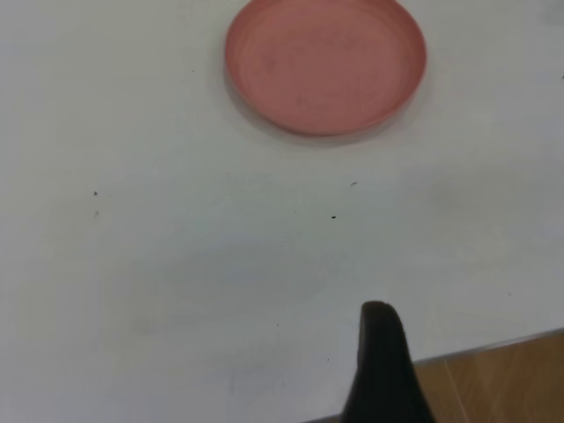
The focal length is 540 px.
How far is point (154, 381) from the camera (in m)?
0.411
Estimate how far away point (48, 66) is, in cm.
54.4
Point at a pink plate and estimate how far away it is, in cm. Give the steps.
Pixel: (323, 66)
Opposite edges: (226, 67), (424, 67)
Span in pixels = 424 - 226 = 198 px
Actual span ≈ 19.3 cm
Depth = focal length · actual span / span in pixels = 540 · 19.3 / 198 = 52.6 cm
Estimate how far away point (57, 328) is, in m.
0.428
